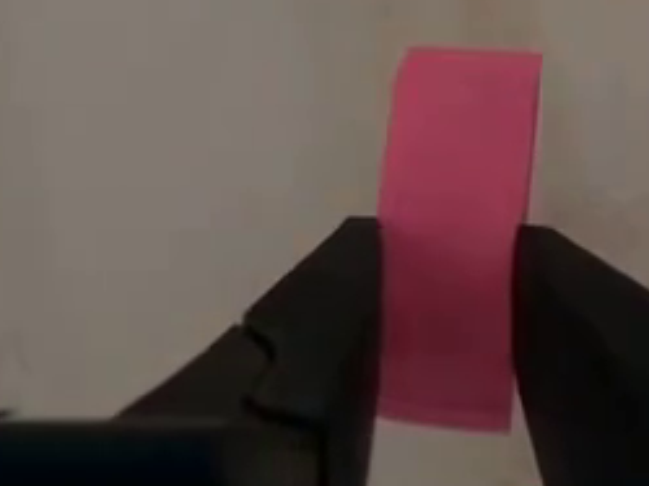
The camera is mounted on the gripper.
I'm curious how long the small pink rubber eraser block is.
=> 5 centimetres
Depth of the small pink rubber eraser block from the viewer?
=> 11 centimetres
